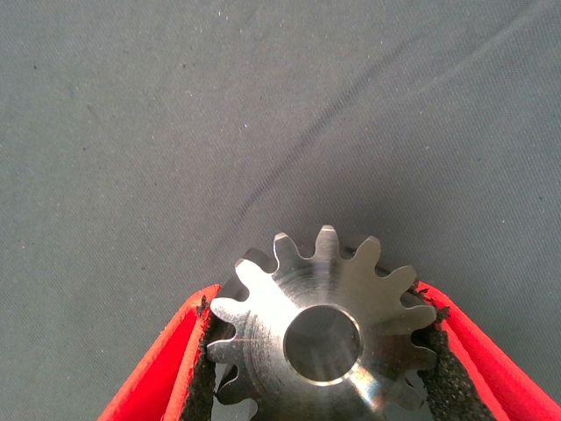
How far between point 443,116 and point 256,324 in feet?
0.37

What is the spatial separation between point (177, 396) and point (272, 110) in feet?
0.35

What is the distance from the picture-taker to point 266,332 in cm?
7.1

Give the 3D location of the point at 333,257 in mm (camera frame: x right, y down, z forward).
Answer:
(10, 11, 72)

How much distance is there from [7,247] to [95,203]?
4.4 centimetres

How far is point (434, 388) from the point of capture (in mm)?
73

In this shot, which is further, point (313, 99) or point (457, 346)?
point (313, 99)

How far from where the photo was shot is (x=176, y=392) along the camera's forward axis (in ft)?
0.20

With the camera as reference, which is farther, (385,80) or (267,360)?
(385,80)

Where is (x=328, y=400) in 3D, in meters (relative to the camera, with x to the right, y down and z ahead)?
(0.009, 0.040, 0.069)

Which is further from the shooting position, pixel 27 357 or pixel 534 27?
pixel 27 357

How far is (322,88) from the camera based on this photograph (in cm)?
13.5

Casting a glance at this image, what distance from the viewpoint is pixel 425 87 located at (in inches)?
5.28

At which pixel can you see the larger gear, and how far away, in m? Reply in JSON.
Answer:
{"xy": [324, 338], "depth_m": 0.072}

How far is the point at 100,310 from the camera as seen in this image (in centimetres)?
15.1

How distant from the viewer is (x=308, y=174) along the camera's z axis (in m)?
0.14

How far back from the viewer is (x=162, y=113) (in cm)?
13.8

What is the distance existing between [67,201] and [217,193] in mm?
65
